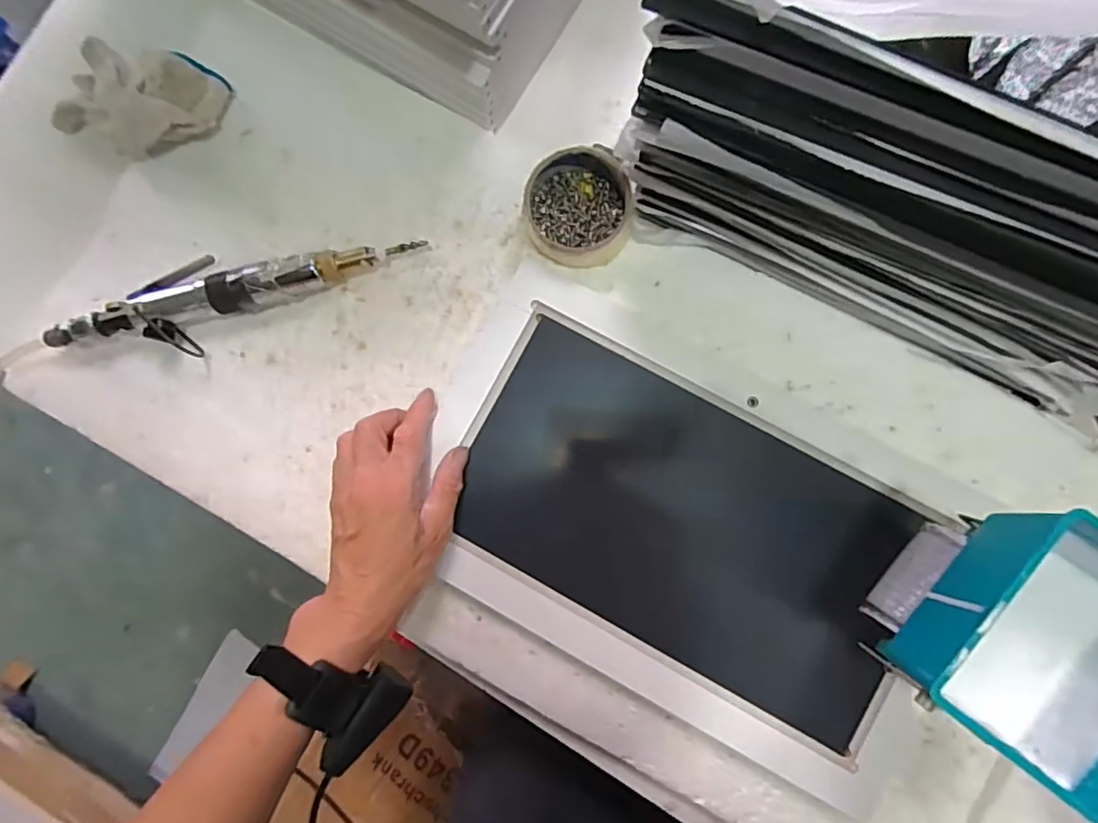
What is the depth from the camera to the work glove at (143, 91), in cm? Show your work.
Edges: (74, 75), (217, 131)
Real size across the line of sight: about 12.8 cm
Size in the image = sqrt((217 - 74)^2 + (131 - 75)^2) = 154 px
Focal length: about 580 px
Depth = focal length * real size / size in the image = 580 * 12.8 / 154 = 48.2 cm
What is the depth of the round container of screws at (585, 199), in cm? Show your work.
Edges: (579, 145), (579, 268)
Real size across the line of sight: about 9.7 cm
Size in the image = 268 - 145 = 123 px
Depth = focal length * real size / size in the image = 580 * 9.7 / 123 = 45.7 cm
